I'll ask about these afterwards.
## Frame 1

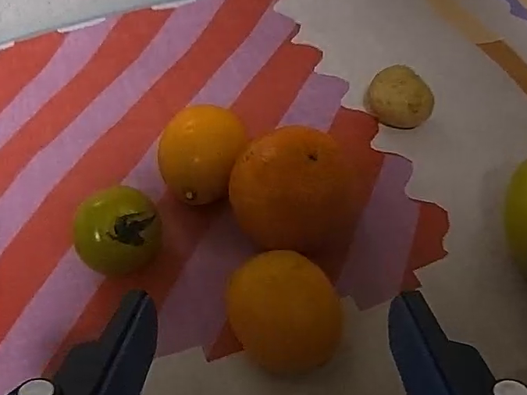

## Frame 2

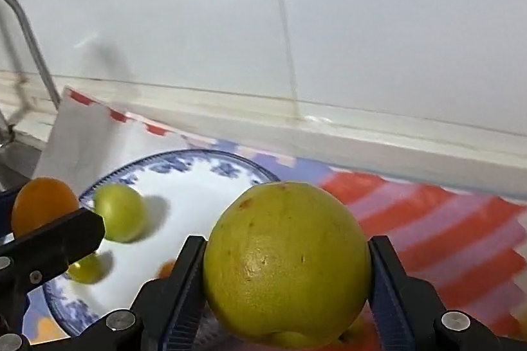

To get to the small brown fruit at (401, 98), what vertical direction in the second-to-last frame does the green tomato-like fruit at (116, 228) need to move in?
Up.
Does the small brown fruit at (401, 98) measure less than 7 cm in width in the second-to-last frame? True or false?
True.
